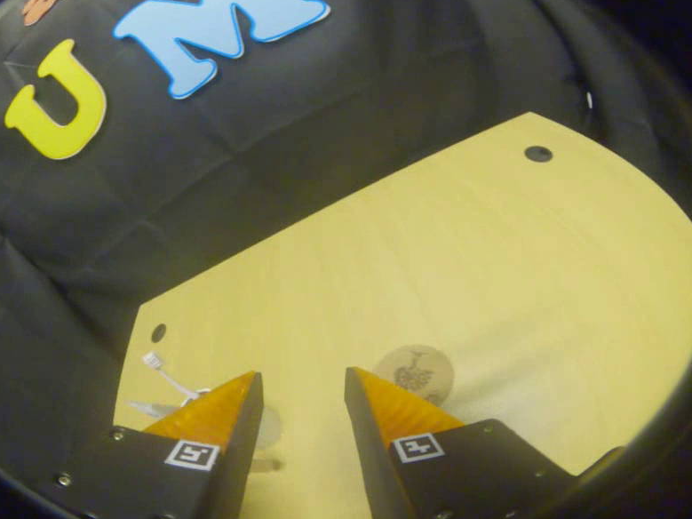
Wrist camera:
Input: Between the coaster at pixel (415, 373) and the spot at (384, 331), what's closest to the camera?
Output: the coaster at pixel (415, 373)
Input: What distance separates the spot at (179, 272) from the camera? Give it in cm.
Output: 72.0 centimetres
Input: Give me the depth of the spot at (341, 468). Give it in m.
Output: 0.226 metres
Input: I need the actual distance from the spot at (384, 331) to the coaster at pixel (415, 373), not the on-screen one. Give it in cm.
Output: 7.4 centimetres
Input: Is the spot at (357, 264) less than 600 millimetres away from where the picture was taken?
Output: yes
